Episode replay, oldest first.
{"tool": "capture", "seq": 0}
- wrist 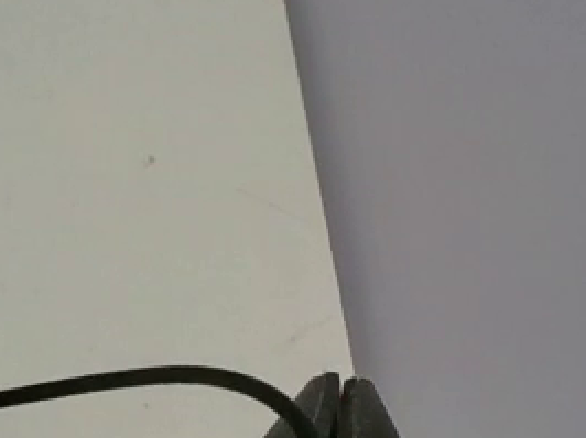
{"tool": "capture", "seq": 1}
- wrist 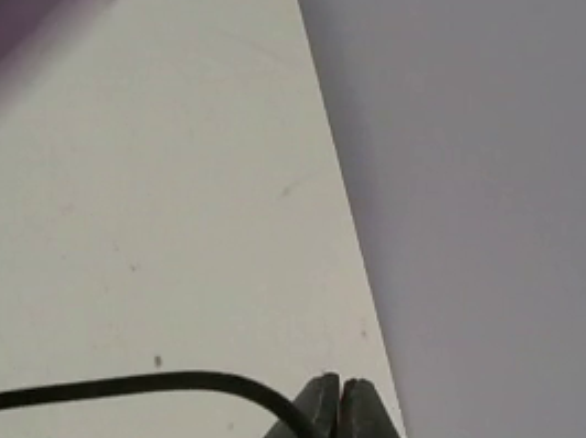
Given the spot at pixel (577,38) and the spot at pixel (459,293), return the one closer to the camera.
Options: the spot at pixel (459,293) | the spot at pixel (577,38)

the spot at pixel (577,38)

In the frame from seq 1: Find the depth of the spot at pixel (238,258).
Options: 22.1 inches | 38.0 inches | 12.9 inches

22.1 inches

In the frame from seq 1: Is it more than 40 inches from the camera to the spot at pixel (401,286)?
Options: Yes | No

No

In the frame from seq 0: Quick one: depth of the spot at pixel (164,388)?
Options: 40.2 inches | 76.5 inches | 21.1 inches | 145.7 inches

21.1 inches

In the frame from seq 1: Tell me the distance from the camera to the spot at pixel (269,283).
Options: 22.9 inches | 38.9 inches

22.9 inches

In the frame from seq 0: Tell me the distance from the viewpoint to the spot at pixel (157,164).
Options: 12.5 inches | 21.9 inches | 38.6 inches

21.9 inches

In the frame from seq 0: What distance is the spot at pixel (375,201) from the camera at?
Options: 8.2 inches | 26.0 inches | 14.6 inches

26.0 inches

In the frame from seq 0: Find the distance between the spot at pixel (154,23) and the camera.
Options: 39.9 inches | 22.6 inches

22.6 inches

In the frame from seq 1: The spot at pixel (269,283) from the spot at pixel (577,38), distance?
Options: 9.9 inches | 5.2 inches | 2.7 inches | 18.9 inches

9.9 inches

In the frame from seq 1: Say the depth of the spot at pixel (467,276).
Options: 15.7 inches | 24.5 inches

24.5 inches

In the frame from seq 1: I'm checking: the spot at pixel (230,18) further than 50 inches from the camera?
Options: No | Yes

No

